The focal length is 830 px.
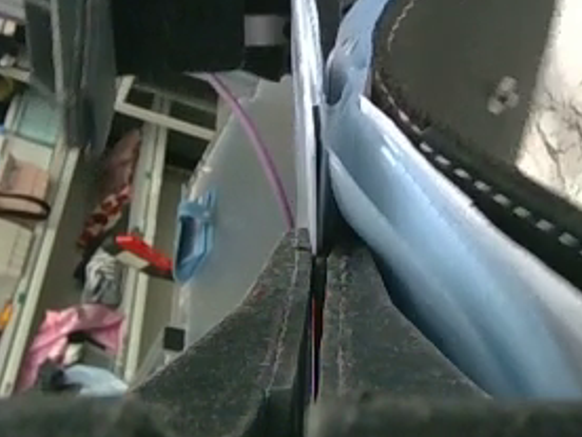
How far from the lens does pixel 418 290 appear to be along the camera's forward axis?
4.59 inches

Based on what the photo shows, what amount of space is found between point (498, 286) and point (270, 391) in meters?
0.036

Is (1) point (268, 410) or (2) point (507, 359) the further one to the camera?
(2) point (507, 359)

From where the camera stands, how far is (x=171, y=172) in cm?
308.2

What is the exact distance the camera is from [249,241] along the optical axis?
0.860m

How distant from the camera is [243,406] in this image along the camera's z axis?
77 millimetres

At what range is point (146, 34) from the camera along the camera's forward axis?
0.239 meters

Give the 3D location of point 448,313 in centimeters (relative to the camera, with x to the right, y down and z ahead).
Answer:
(2.1, 1.3, 11.1)

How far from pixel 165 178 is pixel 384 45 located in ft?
9.572

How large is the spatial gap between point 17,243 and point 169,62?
238.1 cm

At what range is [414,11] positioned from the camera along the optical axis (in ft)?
0.468

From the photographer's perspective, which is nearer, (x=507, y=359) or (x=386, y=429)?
(x=386, y=429)

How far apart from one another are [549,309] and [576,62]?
33.4 centimetres

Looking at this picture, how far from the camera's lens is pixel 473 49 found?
0.156 m

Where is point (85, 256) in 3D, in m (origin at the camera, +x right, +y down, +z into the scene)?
(-0.695, 0.124, 2.913)

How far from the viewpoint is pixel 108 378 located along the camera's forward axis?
7.472 ft

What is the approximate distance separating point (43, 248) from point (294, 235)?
8.168ft

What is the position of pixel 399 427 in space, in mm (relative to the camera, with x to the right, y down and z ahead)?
(4, 8, 33)

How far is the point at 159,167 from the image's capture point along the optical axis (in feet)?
9.878

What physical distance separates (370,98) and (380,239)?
23 mm

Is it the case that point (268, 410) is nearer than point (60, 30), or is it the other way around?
point (268, 410)

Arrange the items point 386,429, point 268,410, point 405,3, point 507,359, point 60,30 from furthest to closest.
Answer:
point 60,30, point 405,3, point 507,359, point 268,410, point 386,429

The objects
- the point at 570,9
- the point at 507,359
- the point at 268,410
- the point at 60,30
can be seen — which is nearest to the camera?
the point at 268,410
